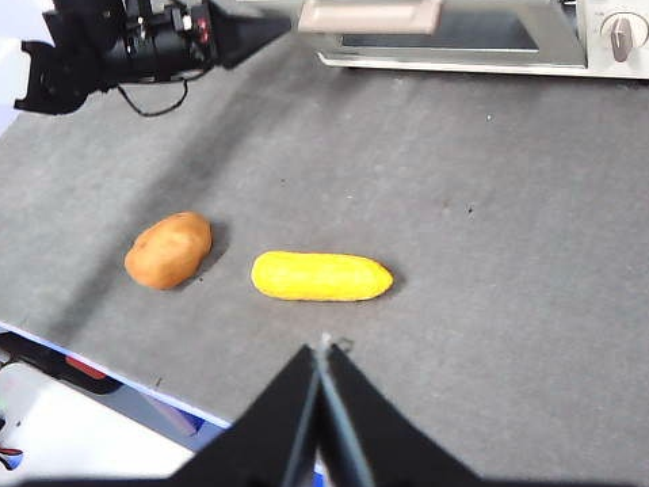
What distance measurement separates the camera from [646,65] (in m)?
0.520

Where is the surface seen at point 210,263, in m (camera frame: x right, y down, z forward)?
(-0.118, 0.021, 0.635)

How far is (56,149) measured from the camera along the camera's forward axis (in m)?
0.869

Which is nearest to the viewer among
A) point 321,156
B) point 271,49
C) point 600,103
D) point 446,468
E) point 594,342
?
point 446,468

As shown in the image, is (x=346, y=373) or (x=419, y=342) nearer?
(x=346, y=373)

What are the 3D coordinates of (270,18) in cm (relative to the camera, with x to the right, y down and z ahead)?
(-5.3, -22.2, 60.2)

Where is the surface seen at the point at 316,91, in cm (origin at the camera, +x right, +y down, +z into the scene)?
(-1.0, -18.2, 73.1)

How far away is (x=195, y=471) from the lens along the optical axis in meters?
0.079

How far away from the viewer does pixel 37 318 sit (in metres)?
0.685

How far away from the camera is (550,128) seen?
1.881ft

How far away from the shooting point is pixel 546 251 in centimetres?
50.3

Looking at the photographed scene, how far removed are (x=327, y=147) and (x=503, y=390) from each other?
33.2 centimetres

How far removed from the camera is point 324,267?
0.530m

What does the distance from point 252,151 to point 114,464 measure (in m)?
0.362

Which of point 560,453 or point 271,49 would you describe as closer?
point 560,453

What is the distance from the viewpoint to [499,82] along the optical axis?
0.630m

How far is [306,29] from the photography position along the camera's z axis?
575 millimetres

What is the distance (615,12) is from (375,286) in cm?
29.2

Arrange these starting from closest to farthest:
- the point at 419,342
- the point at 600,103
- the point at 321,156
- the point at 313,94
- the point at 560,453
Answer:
1. the point at 560,453
2. the point at 419,342
3. the point at 600,103
4. the point at 321,156
5. the point at 313,94

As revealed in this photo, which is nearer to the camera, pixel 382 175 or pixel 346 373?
pixel 346 373

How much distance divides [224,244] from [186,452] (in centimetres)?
21.4

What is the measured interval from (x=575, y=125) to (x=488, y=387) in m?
0.264

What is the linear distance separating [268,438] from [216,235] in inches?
22.80
